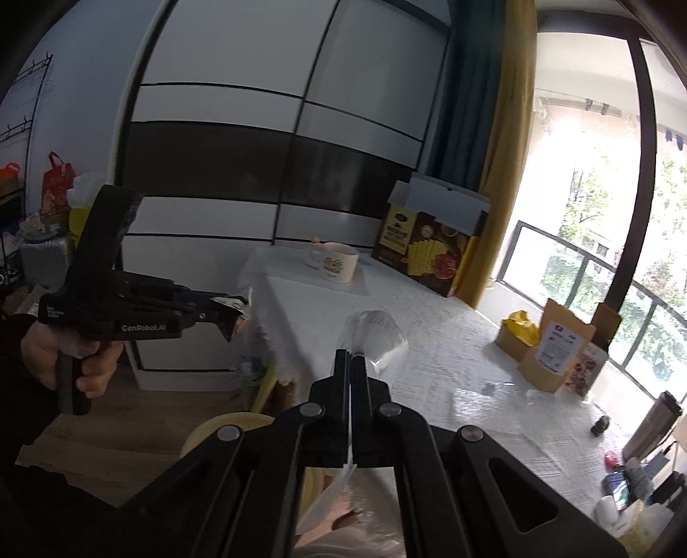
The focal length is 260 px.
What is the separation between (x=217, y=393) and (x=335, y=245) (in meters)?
0.880

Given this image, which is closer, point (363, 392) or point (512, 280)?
point (363, 392)

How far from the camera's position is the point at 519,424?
33.6 cm

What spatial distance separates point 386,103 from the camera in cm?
80.8

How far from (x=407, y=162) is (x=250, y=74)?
68.7cm

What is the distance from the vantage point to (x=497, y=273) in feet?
7.477

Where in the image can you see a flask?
(657, 421)

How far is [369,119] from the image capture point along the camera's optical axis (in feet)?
2.687

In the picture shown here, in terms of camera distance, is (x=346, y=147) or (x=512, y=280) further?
(x=512, y=280)

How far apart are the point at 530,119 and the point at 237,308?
931 mm

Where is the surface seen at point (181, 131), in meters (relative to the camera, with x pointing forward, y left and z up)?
(0.568, 0.496, 0.467)

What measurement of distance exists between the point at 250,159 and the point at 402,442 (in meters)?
0.845

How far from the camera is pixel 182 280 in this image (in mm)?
787

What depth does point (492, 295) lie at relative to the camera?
208.3 cm

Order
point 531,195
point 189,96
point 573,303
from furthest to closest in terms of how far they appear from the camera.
1. point 531,195
2. point 573,303
3. point 189,96

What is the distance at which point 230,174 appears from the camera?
70.7 centimetres

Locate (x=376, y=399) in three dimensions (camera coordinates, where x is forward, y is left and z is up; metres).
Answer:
(0.091, -0.011, -0.041)

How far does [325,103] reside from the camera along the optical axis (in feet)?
2.386
